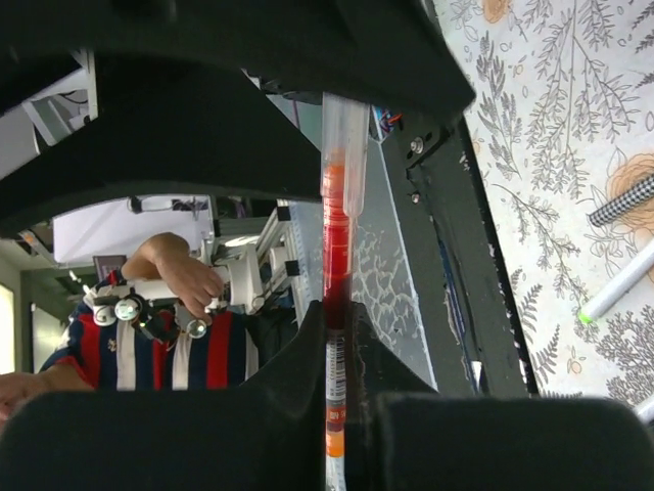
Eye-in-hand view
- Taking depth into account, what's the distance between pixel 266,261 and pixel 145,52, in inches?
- 37.3 in
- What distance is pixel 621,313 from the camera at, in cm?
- 24.1 cm
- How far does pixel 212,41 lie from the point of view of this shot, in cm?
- 8.2 cm
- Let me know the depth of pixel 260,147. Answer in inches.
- 6.7 in
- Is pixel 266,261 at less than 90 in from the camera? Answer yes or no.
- Yes
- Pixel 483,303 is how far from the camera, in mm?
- 350 mm
